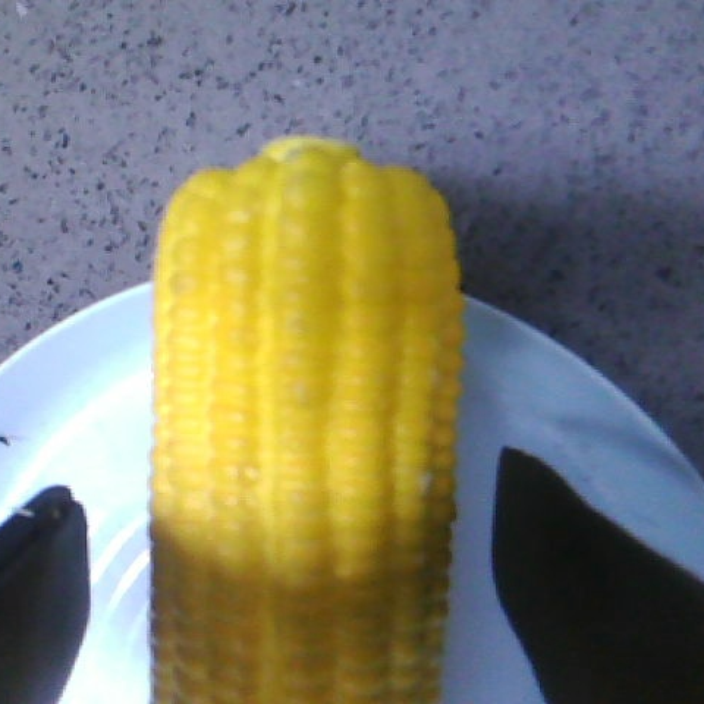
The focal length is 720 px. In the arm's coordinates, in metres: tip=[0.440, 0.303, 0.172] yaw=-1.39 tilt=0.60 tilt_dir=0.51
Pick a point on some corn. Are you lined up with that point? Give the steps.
Corn: pixel (308, 426)
Where the gripper would land if it went straight down: (299, 533)
Offset right in the image: about 0.006 m
Offset up in the image: about 0.015 m
Image right, in the arm's axes = (cos(yaw), sin(yaw)) = (cos(-1.39), sin(-1.39)) = (0.180, -0.984)
Image up, in the arm's axes = (-sin(yaw), cos(yaw)) = (0.984, 0.180)
Move = offset right * image right + offset up * image up = 0.006 * (0.180, -0.984) + 0.015 * (0.984, 0.180) = (0.016, -0.003) m
Goal = tip + move = (0.440, 0.303) + (0.016, -0.003) = (0.456, 0.300) m
Length of the move = sqrt(0.016^2 + (-0.003)^2) = 0.016 m
Lined up (within 0.02 m)? 0.016 < 0.02, so yes
